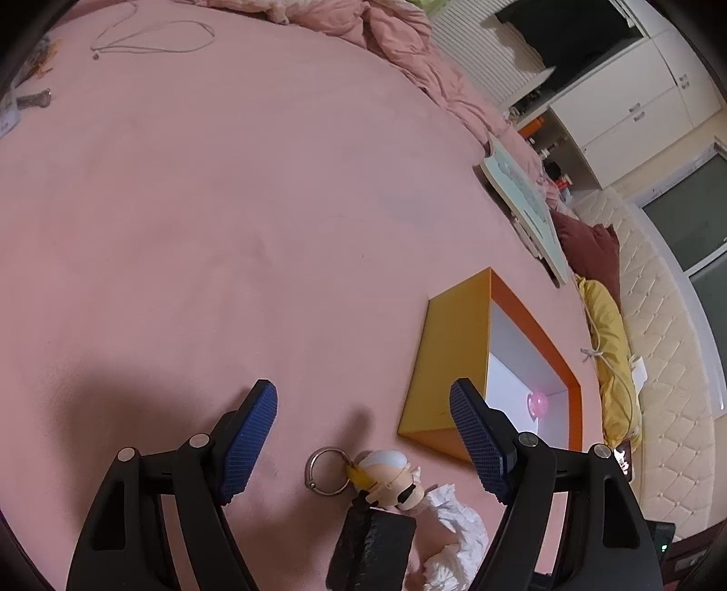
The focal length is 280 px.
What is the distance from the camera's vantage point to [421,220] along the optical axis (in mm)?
298

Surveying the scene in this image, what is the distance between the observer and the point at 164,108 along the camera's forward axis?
15.2 cm

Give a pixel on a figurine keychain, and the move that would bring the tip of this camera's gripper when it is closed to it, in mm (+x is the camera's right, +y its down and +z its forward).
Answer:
[381,477], offset (10, 52, -4)

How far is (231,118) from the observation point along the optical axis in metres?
0.194

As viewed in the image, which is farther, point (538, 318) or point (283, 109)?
point (538, 318)

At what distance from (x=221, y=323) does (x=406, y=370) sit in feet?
0.424

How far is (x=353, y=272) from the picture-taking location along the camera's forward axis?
20.7 centimetres

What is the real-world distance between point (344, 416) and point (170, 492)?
0.113m

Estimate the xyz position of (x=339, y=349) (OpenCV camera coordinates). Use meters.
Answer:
(-0.015, 0.025, 0.174)

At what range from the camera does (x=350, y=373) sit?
170 millimetres

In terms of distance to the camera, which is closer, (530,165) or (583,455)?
(583,455)

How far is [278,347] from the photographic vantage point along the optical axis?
150mm

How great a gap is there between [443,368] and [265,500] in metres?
0.135

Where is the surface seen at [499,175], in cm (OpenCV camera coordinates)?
(32.5, -31.7, 55.6)

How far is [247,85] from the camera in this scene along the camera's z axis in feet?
0.741

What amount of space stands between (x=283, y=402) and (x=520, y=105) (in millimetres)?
1768

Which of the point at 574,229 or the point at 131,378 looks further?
the point at 574,229

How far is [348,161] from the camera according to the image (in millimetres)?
266

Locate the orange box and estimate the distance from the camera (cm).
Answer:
[448,358], 17.9 cm
